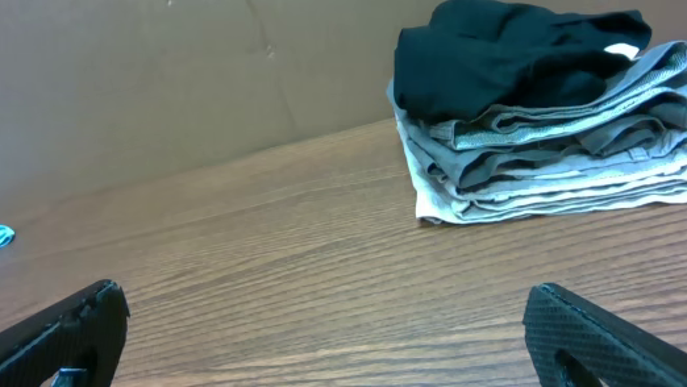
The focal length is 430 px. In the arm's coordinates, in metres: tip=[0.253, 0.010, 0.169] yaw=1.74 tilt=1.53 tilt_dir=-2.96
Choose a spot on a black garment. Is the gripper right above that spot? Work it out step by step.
Black garment: pixel (506, 53)
Going straight down, the gripper lands: below the picture
Error right in the picture ≈ 0.137 m
Error up in the picture ≈ 0.284 m
Picture right, in the arm's axes = (cos(yaw), sin(yaw)) = (cos(1.74), sin(1.74)) = (-0.168, 0.986)
Picture up, in the arm's axes = (-sin(yaw), cos(yaw)) = (-0.986, -0.168)
Move = error right · picture right + error up · picture up = 0.137 · (-0.168, 0.986) + 0.284 · (-0.986, -0.168) = (-0.303, 0.087) m
Target = tip + move = (0.253, 0.010) + (-0.303, 0.087) = (-0.050, 0.097) m
Length of the move = √((-0.303)² + 0.087²) = 0.315 m
Lined up (within 0.02 m)? 0.315 ≥ 0.02, so no
